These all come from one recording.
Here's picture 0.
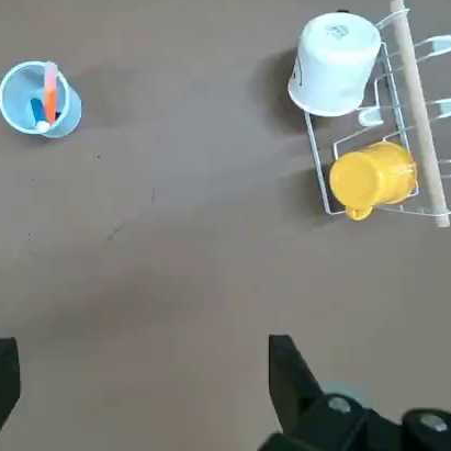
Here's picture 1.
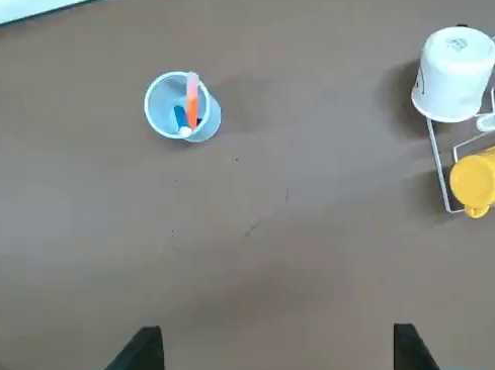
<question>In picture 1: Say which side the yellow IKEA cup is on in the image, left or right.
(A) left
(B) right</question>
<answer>(B) right</answer>
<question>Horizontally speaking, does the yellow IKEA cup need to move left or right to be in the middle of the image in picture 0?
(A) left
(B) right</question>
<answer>(A) left</answer>
